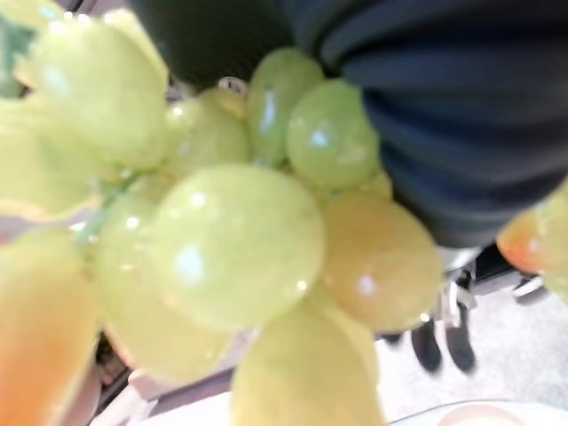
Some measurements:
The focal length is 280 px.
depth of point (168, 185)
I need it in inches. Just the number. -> 2.9
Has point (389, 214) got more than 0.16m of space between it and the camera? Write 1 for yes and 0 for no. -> 0
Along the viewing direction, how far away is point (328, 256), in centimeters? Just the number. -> 5.9
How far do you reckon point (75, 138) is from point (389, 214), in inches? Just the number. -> 3.1
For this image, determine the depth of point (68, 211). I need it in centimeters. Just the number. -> 7.7
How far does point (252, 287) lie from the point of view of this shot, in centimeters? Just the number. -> 4.7
